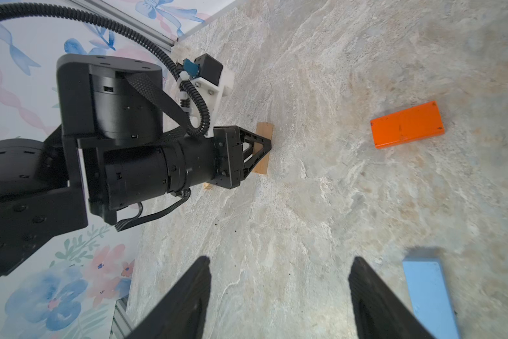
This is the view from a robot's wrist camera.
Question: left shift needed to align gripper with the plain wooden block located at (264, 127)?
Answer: yep

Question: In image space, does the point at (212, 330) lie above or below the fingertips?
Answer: The point at (212, 330) appears below the fingertips in the image.

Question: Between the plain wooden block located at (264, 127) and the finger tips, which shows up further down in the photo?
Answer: In the photo, the finger tips appear further down.

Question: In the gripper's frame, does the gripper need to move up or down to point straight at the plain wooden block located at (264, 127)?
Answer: Move down.

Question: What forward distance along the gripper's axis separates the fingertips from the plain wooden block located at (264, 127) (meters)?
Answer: 0.265 m in the pointing direction.

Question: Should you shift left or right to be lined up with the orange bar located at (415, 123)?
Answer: The answer is right.

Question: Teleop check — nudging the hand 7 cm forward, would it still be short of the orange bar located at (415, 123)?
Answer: yep

